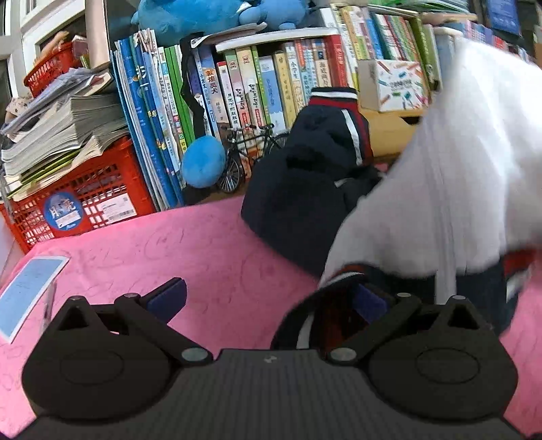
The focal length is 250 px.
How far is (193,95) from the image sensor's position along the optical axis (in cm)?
33.6

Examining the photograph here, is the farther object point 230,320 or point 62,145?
point 62,145

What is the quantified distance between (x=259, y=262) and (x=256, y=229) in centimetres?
4.4

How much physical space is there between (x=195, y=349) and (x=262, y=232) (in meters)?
0.21

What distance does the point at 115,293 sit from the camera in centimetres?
23.7

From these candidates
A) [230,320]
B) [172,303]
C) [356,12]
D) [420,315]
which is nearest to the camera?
[420,315]

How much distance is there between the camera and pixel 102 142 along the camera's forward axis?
0.25m

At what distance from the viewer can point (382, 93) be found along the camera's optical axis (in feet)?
1.18

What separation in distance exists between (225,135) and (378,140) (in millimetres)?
258

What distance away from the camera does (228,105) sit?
1.198ft

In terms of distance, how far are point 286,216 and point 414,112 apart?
336mm

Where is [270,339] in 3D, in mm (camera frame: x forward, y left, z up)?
(176, 0, -90)

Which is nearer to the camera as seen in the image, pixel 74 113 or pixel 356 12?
pixel 74 113

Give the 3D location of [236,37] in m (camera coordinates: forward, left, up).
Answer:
(0.318, 0.052, 0.282)

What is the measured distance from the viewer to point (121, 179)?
1.116ft

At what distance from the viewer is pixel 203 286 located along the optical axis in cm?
23.2

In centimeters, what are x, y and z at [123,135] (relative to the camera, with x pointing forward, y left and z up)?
(31.4, 21.6, 12.2)

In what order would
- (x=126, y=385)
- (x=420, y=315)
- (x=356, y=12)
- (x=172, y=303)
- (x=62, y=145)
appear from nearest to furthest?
(x=126, y=385), (x=420, y=315), (x=172, y=303), (x=62, y=145), (x=356, y=12)

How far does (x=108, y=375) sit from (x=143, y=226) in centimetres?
33.7

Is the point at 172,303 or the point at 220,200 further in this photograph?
the point at 220,200

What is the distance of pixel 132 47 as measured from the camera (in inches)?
10.27

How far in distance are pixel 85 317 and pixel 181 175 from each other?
1.107 feet

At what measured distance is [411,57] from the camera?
1.259 ft
